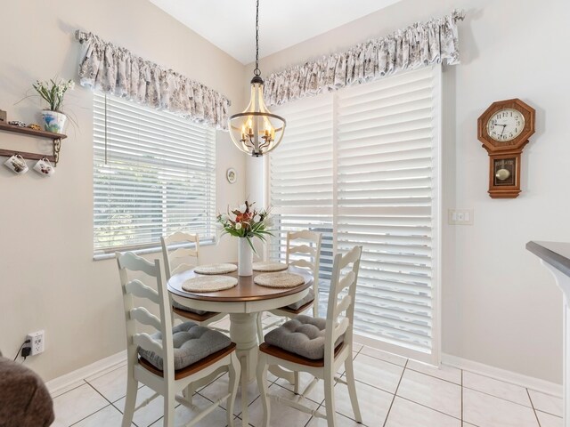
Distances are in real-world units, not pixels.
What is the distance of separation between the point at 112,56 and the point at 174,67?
0.62m

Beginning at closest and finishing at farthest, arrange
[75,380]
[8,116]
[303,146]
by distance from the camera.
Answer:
[8,116], [75,380], [303,146]

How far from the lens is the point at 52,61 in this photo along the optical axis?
1824mm

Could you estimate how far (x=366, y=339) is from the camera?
2.49 metres

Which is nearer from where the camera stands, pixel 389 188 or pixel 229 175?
pixel 389 188

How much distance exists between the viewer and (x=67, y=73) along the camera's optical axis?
1.90 m

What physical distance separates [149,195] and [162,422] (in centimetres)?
169

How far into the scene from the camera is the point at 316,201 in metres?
2.84

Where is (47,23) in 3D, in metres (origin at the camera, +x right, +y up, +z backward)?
(-1.55, 1.24, -1.79)

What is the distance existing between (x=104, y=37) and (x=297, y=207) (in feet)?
7.08

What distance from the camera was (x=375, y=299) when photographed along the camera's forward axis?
2.43m

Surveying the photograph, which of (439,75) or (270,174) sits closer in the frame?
(439,75)

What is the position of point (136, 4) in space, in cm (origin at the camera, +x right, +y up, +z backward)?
(-124, 175, -229)

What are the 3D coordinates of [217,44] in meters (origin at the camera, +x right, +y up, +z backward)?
(-0.73, 1.83, -2.98)

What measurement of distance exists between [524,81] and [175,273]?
282cm

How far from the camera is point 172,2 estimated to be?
93.6 inches

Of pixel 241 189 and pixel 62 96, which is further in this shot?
pixel 241 189

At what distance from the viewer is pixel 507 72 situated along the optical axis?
6.39ft

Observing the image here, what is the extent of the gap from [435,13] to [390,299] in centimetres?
237

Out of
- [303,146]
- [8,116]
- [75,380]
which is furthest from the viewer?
[303,146]

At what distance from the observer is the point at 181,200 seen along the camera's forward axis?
107 inches

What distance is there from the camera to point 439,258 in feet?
7.07

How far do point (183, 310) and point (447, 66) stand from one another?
108 inches
